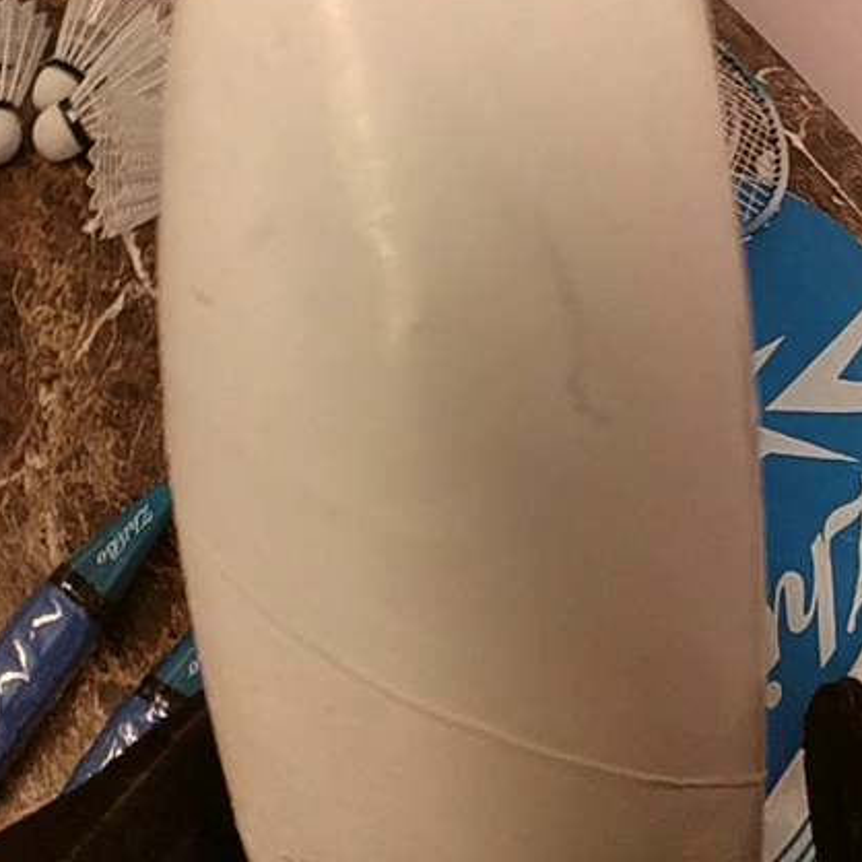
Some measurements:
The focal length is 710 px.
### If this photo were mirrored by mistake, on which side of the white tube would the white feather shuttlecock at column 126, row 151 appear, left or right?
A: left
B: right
B

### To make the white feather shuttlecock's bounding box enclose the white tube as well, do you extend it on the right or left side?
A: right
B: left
A

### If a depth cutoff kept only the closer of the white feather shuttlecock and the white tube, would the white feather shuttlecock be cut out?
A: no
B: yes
B

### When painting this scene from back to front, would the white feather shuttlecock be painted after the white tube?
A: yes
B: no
B

